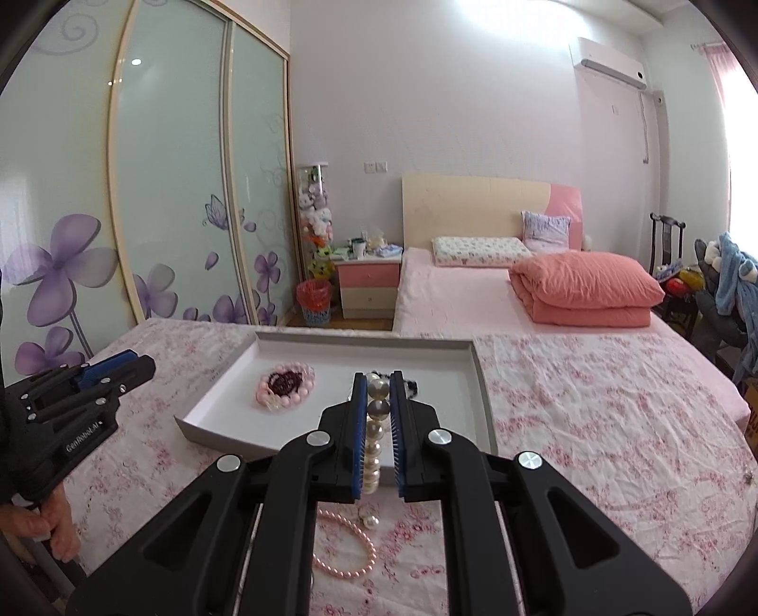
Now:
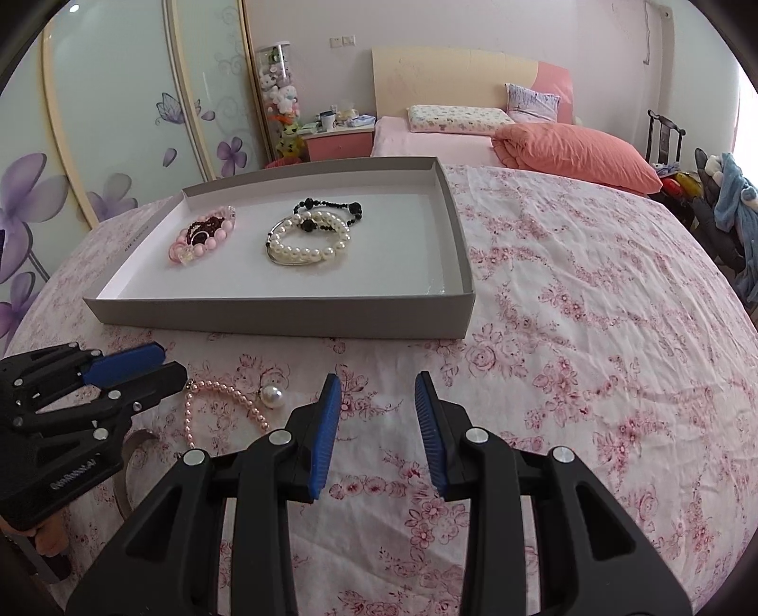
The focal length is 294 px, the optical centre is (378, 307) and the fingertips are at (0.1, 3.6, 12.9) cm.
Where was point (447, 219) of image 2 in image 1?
[480, 396]
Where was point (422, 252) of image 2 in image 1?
[461, 425]
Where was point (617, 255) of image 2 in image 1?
[604, 407]
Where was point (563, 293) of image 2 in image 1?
[557, 447]
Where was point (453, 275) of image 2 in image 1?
[483, 444]
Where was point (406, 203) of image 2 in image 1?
[448, 378]
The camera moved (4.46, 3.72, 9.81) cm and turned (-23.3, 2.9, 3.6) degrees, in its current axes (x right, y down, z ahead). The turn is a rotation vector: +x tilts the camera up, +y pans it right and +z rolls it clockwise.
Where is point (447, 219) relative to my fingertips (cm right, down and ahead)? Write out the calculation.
Same point in image 1: (480, 396)
Lens distortion: too large to triangulate
Estimated depth ≈ 21.3 cm
Right of the camera ≈ 5.3 cm
Down from the camera ≈ -6.8 cm
Offset = (right, down, depth) - fingertips = (5.3, -6.8, 21.3) - (0.1, 3.6, 12.9) = (5.2, -10.4, 8.4) cm
Would closing now pinch that exact spot? no
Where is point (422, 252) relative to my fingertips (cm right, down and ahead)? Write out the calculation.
Same point in image 1: (461, 425)
Lens distortion: too large to triangulate
Estimated depth ≈ 21.2 cm
Right of the camera ≈ 3.3 cm
Down from the camera ≈ -4.1 cm
Offset = (right, down, depth) - fingertips = (3.3, -4.1, 21.2) - (0.1, 3.6, 12.9) = (3.2, -7.7, 8.3) cm
Would closing now pinch that exact spot? no
